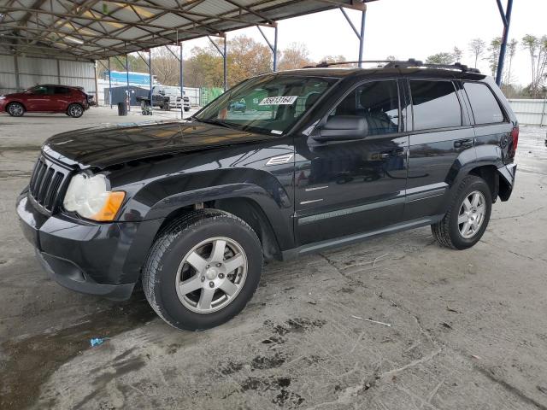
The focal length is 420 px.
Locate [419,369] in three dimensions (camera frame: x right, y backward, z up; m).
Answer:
(0.83, -2.38, -0.94)

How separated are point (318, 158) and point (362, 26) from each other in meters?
10.3

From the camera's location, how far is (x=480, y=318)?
298 cm

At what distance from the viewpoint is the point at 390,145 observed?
333 cm

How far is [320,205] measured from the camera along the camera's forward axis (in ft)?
9.89

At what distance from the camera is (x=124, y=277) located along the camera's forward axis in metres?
2.39

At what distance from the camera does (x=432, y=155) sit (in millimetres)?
3621

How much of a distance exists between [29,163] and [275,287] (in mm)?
6806

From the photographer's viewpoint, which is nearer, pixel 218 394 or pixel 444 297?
pixel 218 394

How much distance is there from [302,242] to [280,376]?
1026 millimetres

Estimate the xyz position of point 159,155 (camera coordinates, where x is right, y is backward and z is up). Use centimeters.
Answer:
(-67, -245, 29)

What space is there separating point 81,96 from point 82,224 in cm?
2335

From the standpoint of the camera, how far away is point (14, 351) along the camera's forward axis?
243 cm

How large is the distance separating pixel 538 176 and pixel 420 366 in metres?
8.00

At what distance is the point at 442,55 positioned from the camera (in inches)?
1791

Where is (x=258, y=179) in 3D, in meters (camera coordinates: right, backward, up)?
(-0.10, -2.69, 0.16)

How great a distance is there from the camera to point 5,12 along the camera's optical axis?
17.3 meters

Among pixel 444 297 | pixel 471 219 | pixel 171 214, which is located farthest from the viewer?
pixel 471 219

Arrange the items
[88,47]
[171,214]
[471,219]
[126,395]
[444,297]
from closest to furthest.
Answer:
[126,395] < [171,214] < [444,297] < [471,219] < [88,47]

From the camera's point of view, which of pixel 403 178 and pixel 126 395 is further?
pixel 403 178

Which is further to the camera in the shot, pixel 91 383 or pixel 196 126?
pixel 196 126

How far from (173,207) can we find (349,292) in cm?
160

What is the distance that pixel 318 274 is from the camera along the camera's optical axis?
359 centimetres
